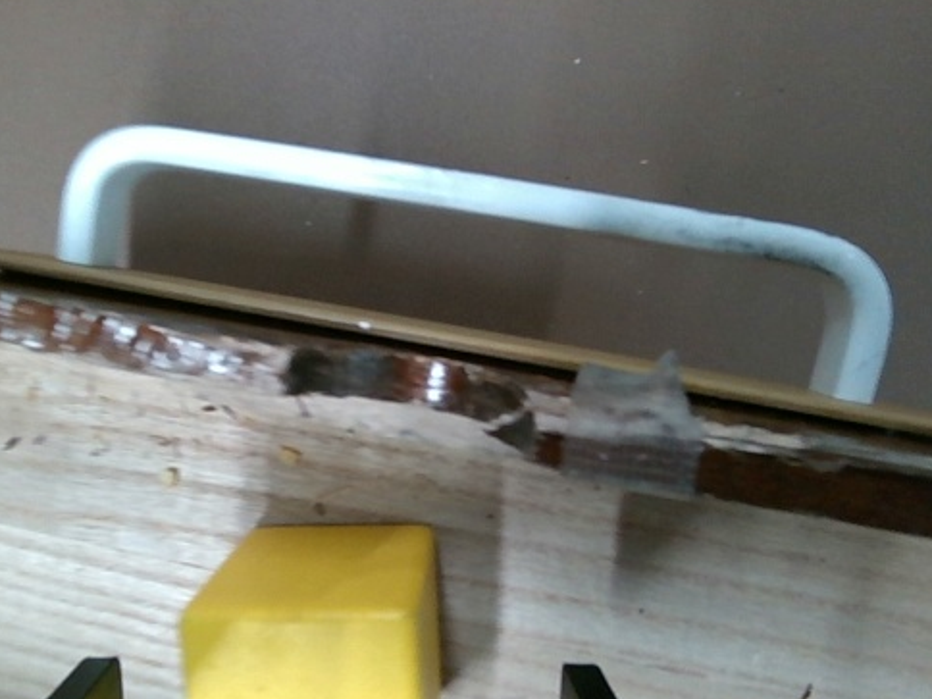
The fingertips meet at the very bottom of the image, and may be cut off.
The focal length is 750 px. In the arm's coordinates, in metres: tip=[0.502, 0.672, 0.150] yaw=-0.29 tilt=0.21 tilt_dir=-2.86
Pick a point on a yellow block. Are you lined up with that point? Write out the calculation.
Yellow block: pixel (309, 636)
Spot straight below the gripper: (348, 680)
Offset right in the picture: about -0.004 m
Offset up in the picture: about 0.018 m
Picture right, in the arm's axes = (cos(yaw), sin(yaw)) = (cos(-0.29), sin(-0.29)) = (0.958, -0.286)
Picture up, in the arm's axes = (-sin(yaw), cos(yaw)) = (0.286, 0.958)
Move = offset right * picture right + offset up * picture up = -0.004 * (0.958, -0.286) + 0.018 * (0.286, 0.958) = (0.001, 0.018) m
Target = tip + move = (0.502, 0.672) + (0.001, 0.018) = (0.503, 0.690) m
Length of the move = sqrt(0.001^2 + 0.018^2) = 0.018 m
Lined up (within 0.02 m)? 0.018 < 0.02, so yes
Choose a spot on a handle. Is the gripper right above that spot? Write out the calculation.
Handle: pixel (104, 176)
Spot straight below the gripper: (348, 680)
Offset right in the picture: about -0.050 m
Offset up in the picture: about 0.108 m
Picture right, in the arm's axes = (cos(yaw), sin(yaw)) = (cos(-0.29), sin(-0.29)) = (0.958, -0.286)
Picture up, in the arm's axes = (-sin(yaw), cos(yaw)) = (0.286, 0.958)
Move = offset right * picture right + offset up * picture up = -0.050 * (0.958, -0.286) + 0.108 * (0.286, 0.958) = (-0.017, 0.118) m
Target = tip + move = (0.502, 0.672) + (-0.017, 0.118) = (0.485, 0.790) m
Length of the move = sqrt((-0.017)^2 + 0.118^2) = 0.119 m
Lined up (within 0.02 m)? 0.119 >= 0.02, so no
